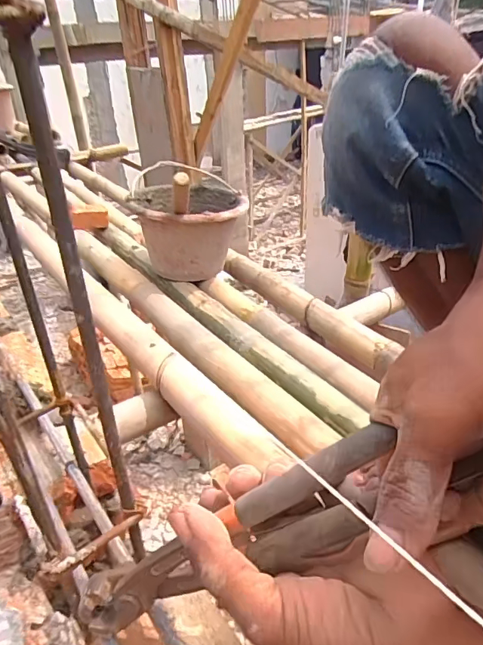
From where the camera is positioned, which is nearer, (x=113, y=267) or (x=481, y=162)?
(x=481, y=162)

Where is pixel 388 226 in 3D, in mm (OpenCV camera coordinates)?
(118, -77, 373)

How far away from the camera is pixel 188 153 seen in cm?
212.8

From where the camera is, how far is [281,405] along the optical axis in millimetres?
635

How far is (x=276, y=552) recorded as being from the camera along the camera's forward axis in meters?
0.233

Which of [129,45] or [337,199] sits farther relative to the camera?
[129,45]

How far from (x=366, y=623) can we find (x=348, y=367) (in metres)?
0.532

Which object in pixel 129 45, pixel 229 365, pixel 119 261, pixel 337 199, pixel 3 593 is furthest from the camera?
pixel 129 45

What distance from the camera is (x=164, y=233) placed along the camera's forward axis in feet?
2.904

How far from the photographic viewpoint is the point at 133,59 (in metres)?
2.016

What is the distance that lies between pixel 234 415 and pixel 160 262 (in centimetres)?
44.7

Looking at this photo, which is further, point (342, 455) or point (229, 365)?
point (229, 365)

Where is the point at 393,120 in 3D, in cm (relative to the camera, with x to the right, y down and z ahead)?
(10.7, -14.2, 32.6)

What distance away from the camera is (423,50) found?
32.8 centimetres

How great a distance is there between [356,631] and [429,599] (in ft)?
0.117

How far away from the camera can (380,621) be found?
19.3 cm

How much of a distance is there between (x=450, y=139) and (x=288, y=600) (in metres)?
0.314

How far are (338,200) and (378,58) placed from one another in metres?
0.108

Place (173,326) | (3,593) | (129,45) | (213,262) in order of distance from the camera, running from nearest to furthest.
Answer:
(3,593)
(173,326)
(213,262)
(129,45)

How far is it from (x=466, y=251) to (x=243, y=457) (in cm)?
35.7

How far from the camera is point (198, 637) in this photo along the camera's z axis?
0.882 feet

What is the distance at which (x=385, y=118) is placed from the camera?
1.083 feet

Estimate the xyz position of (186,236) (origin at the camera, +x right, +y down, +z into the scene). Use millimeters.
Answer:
(-104, -162, 881)
